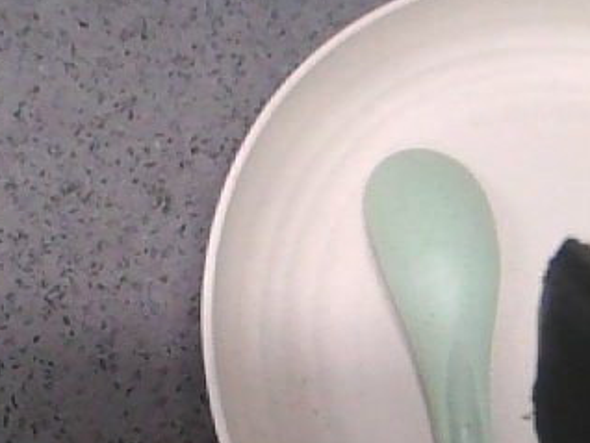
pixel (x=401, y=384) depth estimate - 25.6cm.
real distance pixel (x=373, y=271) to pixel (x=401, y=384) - 3.3cm.
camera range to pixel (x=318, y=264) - 26.5cm.
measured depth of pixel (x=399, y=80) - 28.1cm.
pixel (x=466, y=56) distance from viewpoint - 28.8cm.
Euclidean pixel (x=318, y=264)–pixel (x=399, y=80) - 6.4cm.
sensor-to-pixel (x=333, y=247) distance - 26.8cm.
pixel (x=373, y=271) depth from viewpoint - 26.8cm.
